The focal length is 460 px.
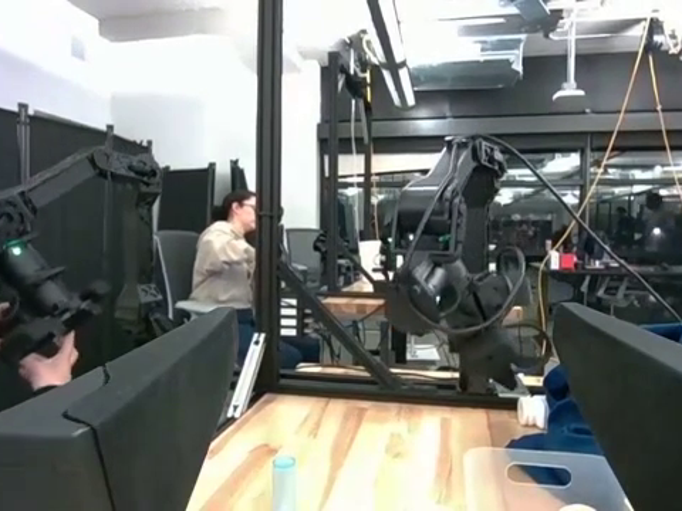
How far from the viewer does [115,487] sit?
0.066 meters

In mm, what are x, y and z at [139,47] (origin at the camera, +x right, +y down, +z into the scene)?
(-1523, -1582, 3575)

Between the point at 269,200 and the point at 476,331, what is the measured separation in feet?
1.360

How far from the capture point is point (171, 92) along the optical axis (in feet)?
11.538

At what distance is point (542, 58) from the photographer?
4.177m

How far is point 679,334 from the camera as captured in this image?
0.504 m

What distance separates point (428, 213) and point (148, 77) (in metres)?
3.654

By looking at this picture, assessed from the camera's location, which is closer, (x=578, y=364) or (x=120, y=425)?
(x=120, y=425)

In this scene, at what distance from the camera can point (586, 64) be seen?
4.126 metres

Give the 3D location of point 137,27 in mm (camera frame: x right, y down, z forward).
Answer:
(-1521, -1707, 3519)

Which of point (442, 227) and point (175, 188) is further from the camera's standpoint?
point (175, 188)

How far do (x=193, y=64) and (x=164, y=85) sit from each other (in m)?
0.278

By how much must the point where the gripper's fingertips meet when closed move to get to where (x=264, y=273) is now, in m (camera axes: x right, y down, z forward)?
(-0.144, 0.012, 0.690)

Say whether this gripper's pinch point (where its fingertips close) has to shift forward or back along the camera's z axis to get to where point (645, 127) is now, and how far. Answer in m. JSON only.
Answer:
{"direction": "forward", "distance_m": 3.908}

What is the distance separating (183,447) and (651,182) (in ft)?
16.160

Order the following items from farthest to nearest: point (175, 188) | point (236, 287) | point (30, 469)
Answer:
point (175, 188), point (236, 287), point (30, 469)

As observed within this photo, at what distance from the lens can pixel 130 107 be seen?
358.1 centimetres

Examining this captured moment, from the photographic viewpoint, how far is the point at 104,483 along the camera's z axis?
0.209 ft

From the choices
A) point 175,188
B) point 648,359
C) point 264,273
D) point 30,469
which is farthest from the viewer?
point 175,188

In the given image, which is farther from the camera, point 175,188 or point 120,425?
point 175,188

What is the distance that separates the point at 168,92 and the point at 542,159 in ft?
10.721

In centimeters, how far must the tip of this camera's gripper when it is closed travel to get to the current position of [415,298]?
39.0

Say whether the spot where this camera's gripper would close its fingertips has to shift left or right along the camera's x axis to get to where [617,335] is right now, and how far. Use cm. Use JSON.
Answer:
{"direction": "right", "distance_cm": 3.5}

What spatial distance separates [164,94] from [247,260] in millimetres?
1999

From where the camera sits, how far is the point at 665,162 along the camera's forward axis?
13.190 ft

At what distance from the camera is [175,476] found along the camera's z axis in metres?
0.082

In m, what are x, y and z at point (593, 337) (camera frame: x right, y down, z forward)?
(0.050, 0.016, 0.089)
